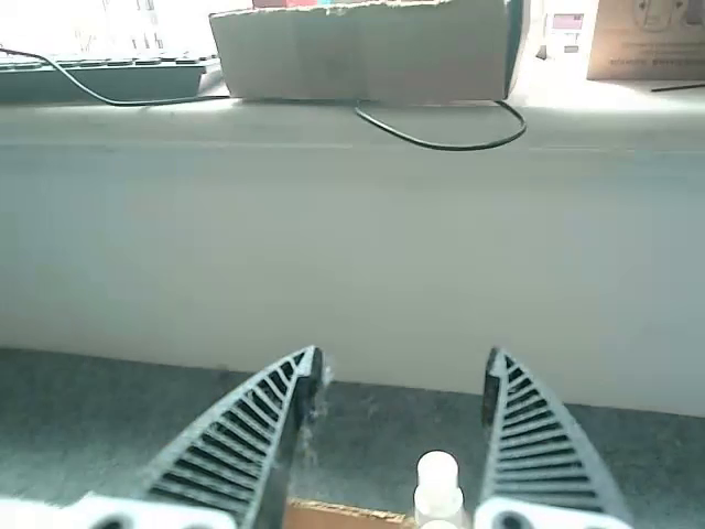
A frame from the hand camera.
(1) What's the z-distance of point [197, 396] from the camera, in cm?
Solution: ~46.5cm.
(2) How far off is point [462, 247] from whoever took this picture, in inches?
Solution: ~14.7in.
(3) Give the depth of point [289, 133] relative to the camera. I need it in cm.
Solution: ~30.3cm.
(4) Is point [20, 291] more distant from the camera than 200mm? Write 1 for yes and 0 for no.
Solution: 1
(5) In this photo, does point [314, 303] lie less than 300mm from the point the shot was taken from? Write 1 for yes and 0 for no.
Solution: 0
